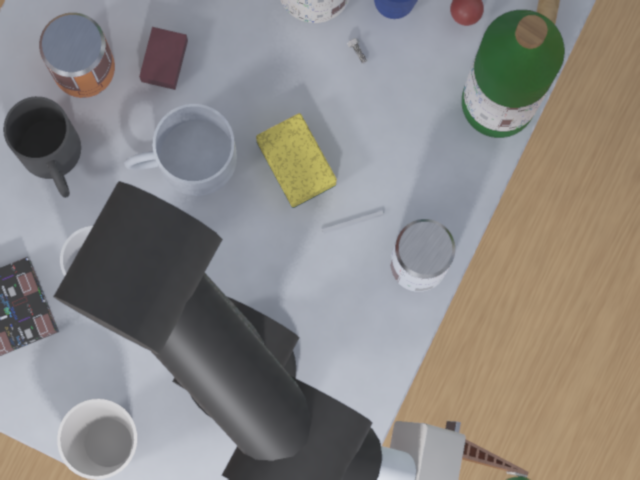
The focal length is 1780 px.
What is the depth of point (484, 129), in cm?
204.9
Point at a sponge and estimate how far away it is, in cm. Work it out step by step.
Pixel: (296, 160)
Endpoints: (277, 125), (315, 196)
Size in pixels = √((315 − 277)² + (196 − 125)²) = 81 px
Actual size ≈ 9.4 cm
Depth = focal length × actual size ÷ size in pixels = 1780 × 9.4 ÷ 81 = 206.6 cm
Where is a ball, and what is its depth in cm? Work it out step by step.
Pixel: (467, 11)
Endpoints: (450, 13), (483, 13)
Size in pixels = 483 − 450 = 33 px
Actual size ≈ 3.8 cm
Depth = focal length × actual size ÷ size in pixels = 1780 × 3.8 ÷ 33 = 205.0 cm
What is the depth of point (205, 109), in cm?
200.5
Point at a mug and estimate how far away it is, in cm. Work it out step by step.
Pixel: (42, 137)
Endpoints: (23, 165), (72, 125)
Size in pixels = √((72 − 23)² + (165 − 125)²) = 63 px
Actual size ≈ 7.4 cm
Depth = focal length × actual size ÷ size in pixels = 1780 × 7.4 ÷ 63 = 209.1 cm
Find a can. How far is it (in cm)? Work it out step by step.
Pixel: (77, 55)
Endpoints: (48, 69), (106, 40)
Size in pixels = √((106 − 48)² + (69 − 40)²) = 65 px
Actual size ≈ 7.2 cm
Depth = focal length × actual size ÷ size in pixels = 1780 × 7.2 ÷ 65 = 197.2 cm
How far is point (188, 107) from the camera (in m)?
2.001
